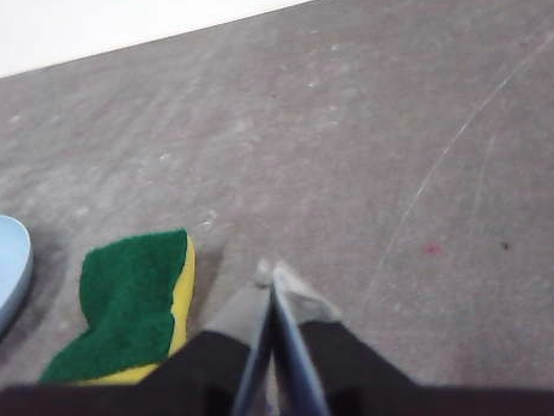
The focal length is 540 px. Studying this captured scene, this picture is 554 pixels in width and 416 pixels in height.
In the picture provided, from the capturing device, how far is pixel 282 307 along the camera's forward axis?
0.354ft

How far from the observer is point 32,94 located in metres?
0.767

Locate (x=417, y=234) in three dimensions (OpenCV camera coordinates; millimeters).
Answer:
(81, 15, 313)

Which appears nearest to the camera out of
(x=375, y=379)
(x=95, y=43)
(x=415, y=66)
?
(x=375, y=379)

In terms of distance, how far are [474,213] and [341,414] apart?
0.266m

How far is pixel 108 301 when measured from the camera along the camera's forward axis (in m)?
0.293

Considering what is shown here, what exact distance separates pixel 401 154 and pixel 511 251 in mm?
119

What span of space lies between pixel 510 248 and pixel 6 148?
21.73 inches

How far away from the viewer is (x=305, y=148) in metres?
0.426

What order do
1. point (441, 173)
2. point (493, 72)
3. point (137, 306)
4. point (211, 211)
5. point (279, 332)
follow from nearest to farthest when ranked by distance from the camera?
1. point (279, 332)
2. point (137, 306)
3. point (441, 173)
4. point (211, 211)
5. point (493, 72)

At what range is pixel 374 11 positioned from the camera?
63.0cm

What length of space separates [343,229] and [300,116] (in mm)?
166

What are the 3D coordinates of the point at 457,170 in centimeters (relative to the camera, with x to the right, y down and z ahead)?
(11.6, -2.4, 34.7)

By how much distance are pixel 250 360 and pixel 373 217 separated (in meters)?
0.255

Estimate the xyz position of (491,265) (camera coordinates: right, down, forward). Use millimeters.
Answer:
(109, 29, 280)

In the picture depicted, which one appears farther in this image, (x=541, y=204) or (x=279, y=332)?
(x=541, y=204)

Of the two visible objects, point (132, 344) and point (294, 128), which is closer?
point (132, 344)

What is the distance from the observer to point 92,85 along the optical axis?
71.7 cm

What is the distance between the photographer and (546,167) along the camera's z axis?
326 millimetres

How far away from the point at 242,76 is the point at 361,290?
1.183 feet

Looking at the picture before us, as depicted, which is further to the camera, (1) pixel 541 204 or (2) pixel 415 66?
(2) pixel 415 66

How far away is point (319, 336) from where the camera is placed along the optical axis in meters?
0.096

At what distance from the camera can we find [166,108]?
22.74 inches
